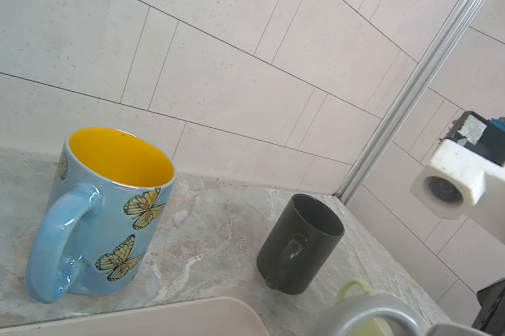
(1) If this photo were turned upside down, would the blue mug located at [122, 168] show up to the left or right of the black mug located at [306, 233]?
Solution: Right.
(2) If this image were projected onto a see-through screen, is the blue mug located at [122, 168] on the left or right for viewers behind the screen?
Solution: Right.
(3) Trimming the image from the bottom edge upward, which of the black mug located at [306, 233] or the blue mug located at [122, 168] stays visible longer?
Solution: The blue mug.
